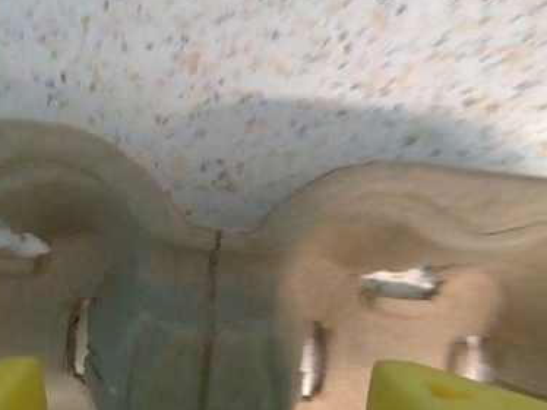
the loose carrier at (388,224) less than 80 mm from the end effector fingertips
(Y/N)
Y
